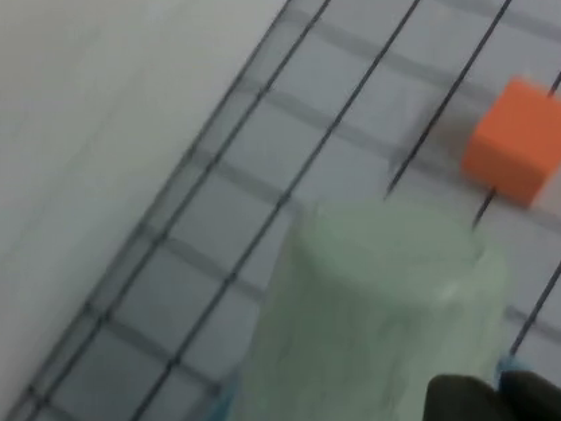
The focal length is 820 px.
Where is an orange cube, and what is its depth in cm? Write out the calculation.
Pixel: (528, 132)
Edge pixels: (491, 186), (551, 95)
Size in pixels = sqrt((551 - 491)^2 + (186 - 95)^2) = 109 px
Physical size: about 4.8 cm
Distance from the camera = focal length * physical size / size in pixels = 820 * 4.8 / 109 = 36.1 cm
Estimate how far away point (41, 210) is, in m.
0.331
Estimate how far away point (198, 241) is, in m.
0.411
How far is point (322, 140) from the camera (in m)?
0.416
